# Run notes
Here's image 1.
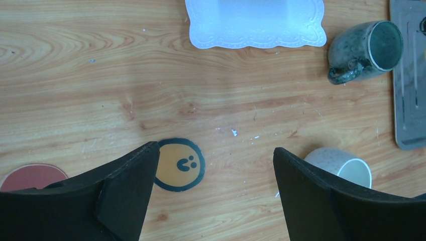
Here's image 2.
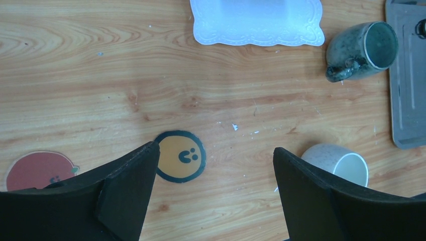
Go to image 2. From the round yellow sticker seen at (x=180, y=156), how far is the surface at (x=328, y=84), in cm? 32.3 centimetres
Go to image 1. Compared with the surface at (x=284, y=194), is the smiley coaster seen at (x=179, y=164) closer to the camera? no
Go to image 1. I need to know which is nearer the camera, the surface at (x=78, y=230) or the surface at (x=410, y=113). the surface at (x=78, y=230)
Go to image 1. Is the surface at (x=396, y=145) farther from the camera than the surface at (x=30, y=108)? yes
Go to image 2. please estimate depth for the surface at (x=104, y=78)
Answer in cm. 30.9 centimetres
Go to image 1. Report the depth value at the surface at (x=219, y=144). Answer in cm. 35.3 centimetres
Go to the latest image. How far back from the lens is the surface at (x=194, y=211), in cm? 35.2 centimetres
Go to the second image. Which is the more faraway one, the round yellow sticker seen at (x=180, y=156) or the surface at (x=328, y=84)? the surface at (x=328, y=84)
